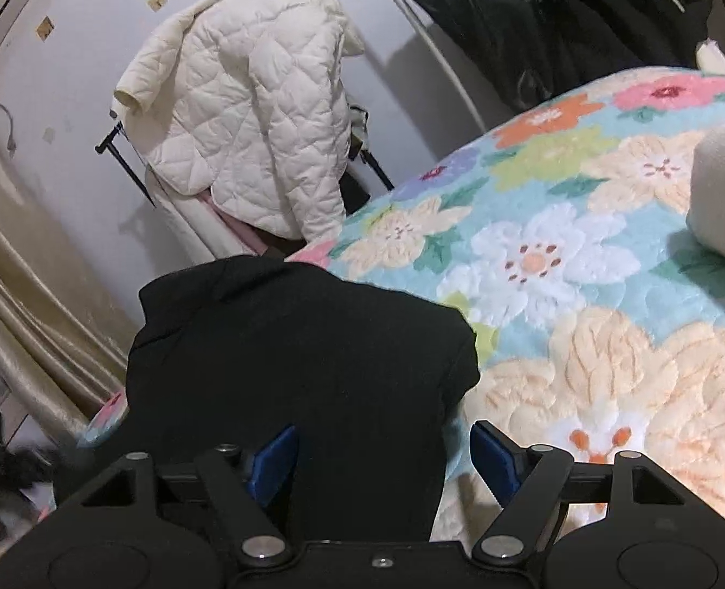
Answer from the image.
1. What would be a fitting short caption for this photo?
Black cloth on a bed
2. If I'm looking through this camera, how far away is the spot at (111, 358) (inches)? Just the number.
44.9
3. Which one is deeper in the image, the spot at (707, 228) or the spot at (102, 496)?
spot at (707, 228)
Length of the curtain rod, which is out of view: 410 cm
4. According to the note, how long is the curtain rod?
The curtain rod is 410 cm long.
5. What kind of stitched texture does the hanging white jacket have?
Quilted, puffy diamond shapes
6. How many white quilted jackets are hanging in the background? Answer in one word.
One
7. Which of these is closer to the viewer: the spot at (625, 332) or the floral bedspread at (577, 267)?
spot at (625, 332)
